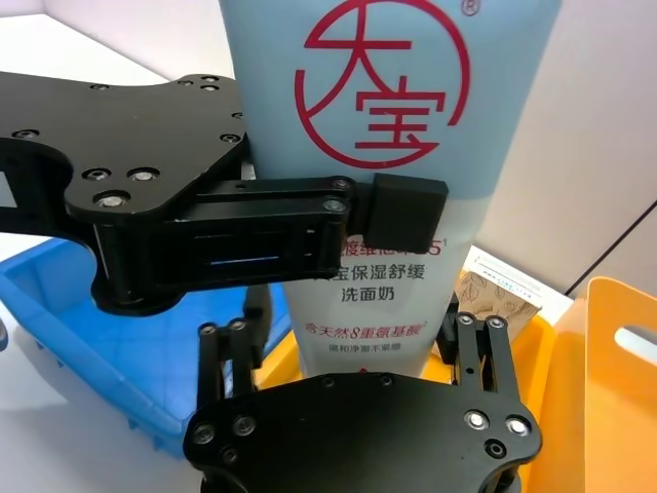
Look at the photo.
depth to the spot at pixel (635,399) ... 38 cm
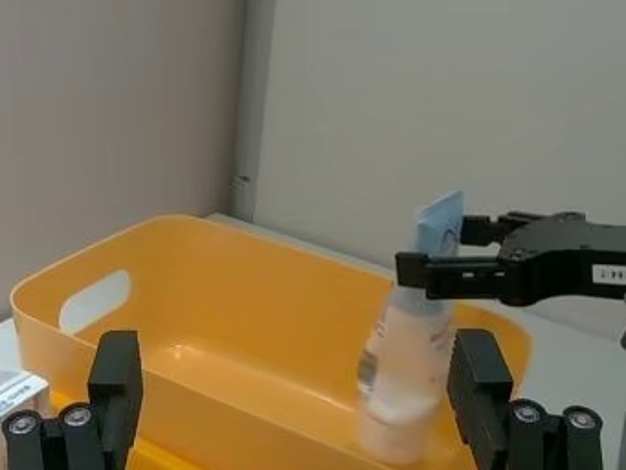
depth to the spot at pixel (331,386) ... 54 cm
